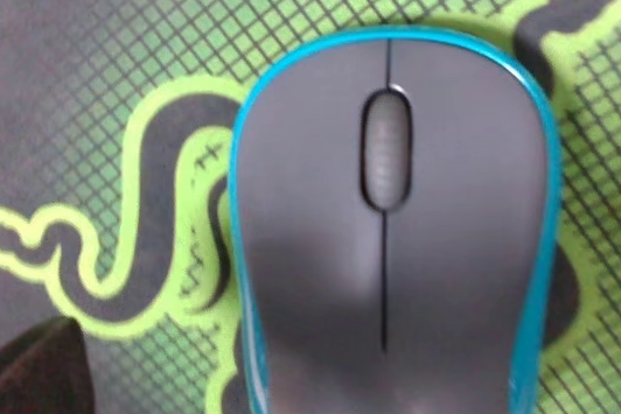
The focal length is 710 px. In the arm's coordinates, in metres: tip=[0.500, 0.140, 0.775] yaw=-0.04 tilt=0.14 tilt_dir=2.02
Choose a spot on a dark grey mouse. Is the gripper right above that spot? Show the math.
Dark grey mouse: pixel (390, 252)
Where the gripper would land: (375, 356)
Offset right in the picture ≈ 0.003 m
Offset up in the picture ≈ 0.021 m
Picture right, in the arm's axes = (cos(yaw), sin(yaw)) = (cos(-0.04), sin(-0.04)) = (0.999, -0.040)
Picture up, in the arm's axes = (-sin(yaw), cos(yaw)) = (0.040, 0.999)
Move = offset right × picture right + offset up × picture up = 0.003 × (0.999, -0.040) + 0.021 × (0.040, 0.999) = (0.004, 0.021) m
New position = tip + move = (0.500, 0.140) + (0.004, 0.021) = (0.504, 0.161) m
Length of the move = √(0.004² + 0.021²) = 0.021 m
Lined up (within 0.02 m)? 0.021 ≥ 0.02, so no
